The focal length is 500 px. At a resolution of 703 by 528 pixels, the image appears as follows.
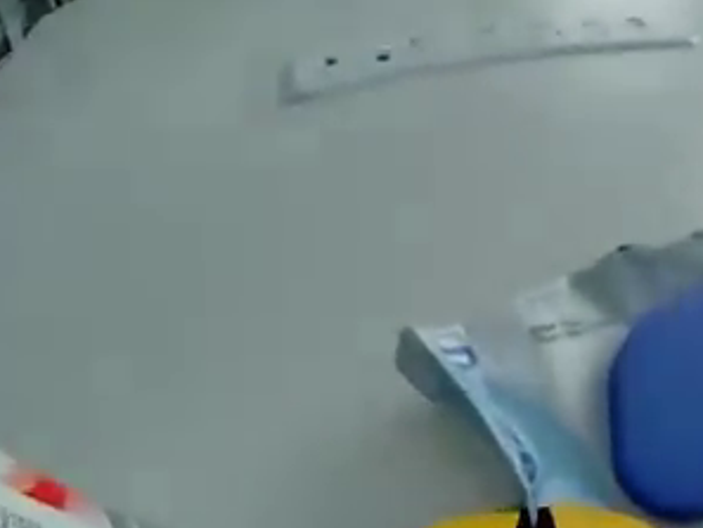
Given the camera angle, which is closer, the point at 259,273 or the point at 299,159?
the point at 259,273

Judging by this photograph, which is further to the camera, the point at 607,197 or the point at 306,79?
the point at 306,79

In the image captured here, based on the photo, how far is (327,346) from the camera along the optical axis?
0.183m

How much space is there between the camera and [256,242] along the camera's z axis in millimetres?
224

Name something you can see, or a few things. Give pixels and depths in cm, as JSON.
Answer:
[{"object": "silver-and-blue packet", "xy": [564, 349], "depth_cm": 14.8}, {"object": "white table", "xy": [235, 233], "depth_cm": 23.0}, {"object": "long white power strip", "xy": [484, 58], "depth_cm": 29.4}]

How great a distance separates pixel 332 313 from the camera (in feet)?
0.629

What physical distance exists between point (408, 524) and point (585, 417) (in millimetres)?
64

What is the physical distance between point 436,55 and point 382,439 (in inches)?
9.58

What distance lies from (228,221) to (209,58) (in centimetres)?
19.7

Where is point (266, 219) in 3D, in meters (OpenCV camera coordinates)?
(-0.041, -0.021, 0.232)

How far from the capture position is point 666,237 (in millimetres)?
183

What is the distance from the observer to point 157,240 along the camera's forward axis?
240 millimetres

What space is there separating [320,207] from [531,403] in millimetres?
133

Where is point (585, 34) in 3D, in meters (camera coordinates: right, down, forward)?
(0.155, -0.169, 0.304)

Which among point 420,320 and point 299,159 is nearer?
point 420,320

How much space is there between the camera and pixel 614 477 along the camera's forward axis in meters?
0.121

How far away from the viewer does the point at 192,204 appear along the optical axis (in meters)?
0.251

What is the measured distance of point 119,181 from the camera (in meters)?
0.283
